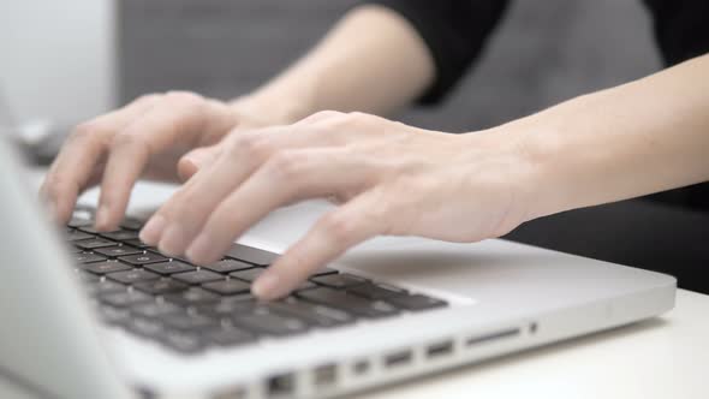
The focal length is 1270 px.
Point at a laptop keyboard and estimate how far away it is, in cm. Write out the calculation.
Position in the image: (216, 291)
Opposite edges: (76, 269), (444, 305)
Size in the image = sqrt((444 - 76)^2 + (305 - 269)^2) = 370 px
Physical size ≈ 17.0 cm
Depth = focal length * physical size / size in the image = 1270 * 17.0 / 370 = 58.4 cm
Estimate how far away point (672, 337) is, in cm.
62.9
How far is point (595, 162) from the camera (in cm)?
68.7
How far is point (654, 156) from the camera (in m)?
0.70
